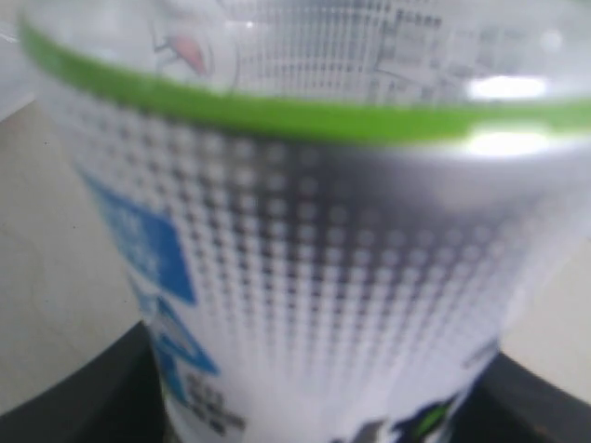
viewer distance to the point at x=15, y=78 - 0.254 m
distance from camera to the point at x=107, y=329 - 0.173 m
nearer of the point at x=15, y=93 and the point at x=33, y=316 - the point at x=33, y=316
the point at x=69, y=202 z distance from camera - 0.208 m
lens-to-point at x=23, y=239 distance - 0.186 m
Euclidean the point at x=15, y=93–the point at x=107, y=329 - 0.155 m
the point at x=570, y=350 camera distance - 0.275 m
